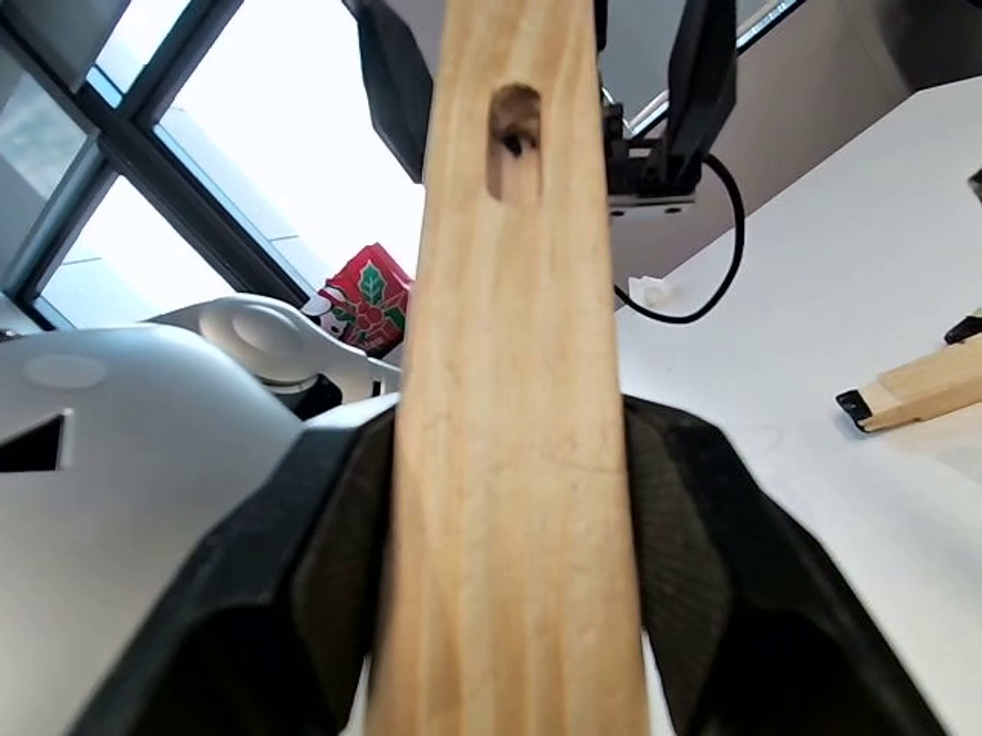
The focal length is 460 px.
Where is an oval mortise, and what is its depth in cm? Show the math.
Location: (516, 103)
Edge pixels: (488, 144), (540, 144)
Apparent span = 540 − 488 = 52 px
Real span ≈ 1.1 cm
Depth = focal length × real span ÷ apparent span = 460 × 1.1 ÷ 52 = 9.7 cm
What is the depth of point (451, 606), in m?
0.07
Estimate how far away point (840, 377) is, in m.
0.36
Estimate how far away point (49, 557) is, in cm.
11.7
